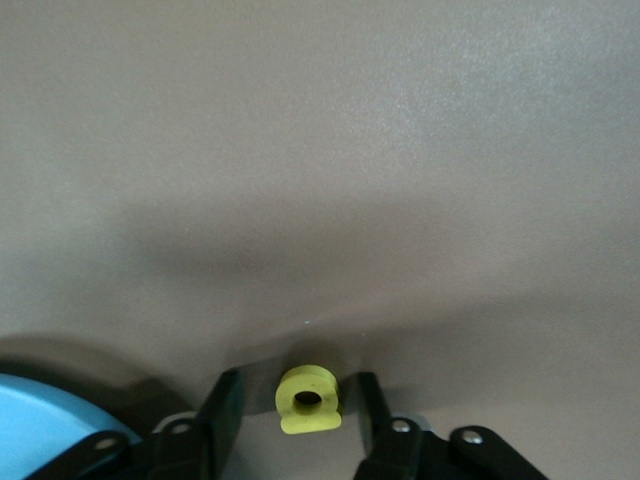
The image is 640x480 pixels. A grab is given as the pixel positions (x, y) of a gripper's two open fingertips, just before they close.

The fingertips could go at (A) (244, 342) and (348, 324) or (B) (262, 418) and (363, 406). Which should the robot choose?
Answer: B

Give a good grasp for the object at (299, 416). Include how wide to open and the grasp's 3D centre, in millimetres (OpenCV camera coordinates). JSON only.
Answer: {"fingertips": [[251, 402], [368, 389]], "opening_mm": 46, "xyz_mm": [-6, 59, 150]}

